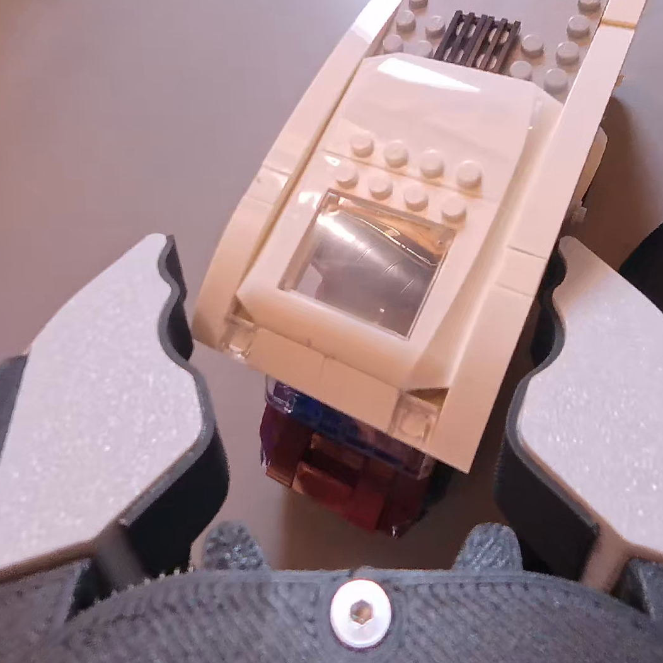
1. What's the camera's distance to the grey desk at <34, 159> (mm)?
approx. 245 mm
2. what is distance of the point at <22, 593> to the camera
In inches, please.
approx. 2.4 in
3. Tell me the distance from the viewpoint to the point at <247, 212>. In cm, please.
approx. 10.9 cm
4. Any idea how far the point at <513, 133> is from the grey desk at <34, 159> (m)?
approx. 0.236 m
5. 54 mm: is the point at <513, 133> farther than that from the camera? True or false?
true
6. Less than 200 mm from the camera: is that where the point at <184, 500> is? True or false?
true
